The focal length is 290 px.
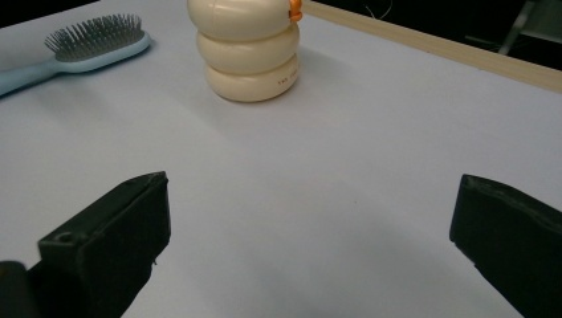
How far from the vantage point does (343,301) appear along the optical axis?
166 mm

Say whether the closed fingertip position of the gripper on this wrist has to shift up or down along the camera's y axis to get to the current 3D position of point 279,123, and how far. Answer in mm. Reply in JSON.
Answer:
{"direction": "up", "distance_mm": 40}

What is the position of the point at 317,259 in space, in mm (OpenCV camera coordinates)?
(24, 64, 184)

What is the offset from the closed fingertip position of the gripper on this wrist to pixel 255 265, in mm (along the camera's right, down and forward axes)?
(-25, 62, 71)

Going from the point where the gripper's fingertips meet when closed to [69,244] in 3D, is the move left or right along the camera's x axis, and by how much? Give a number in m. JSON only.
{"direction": "left", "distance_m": 0.049}

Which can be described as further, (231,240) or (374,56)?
(374,56)

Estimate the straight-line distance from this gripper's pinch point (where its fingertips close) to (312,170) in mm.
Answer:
123

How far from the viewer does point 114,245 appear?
0.063 m

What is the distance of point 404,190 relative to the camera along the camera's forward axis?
0.216 metres

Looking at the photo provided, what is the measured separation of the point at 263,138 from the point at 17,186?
21.0 cm

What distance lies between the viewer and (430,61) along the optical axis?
33.8cm

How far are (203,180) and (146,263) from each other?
0.161 m

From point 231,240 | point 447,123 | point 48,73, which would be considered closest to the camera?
point 231,240

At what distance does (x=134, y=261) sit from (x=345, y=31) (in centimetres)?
40.9

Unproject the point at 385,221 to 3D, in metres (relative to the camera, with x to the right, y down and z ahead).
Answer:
(0.072, 0.044, 0.199)

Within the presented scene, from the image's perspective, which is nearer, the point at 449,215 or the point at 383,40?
the point at 449,215

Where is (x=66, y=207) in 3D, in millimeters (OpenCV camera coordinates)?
(-167, 38, 223)

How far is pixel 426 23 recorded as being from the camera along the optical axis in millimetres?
1467

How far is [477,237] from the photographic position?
75 millimetres

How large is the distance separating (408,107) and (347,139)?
0.257ft

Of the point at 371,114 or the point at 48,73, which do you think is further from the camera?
the point at 48,73

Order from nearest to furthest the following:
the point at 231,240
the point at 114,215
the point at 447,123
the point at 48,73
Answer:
the point at 114,215
the point at 231,240
the point at 447,123
the point at 48,73

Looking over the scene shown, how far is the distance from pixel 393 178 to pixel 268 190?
0.097 metres

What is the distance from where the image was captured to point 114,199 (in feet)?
0.230

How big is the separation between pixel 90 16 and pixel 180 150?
0.403 metres

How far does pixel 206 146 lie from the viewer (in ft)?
0.853

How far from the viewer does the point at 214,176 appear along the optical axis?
236 mm
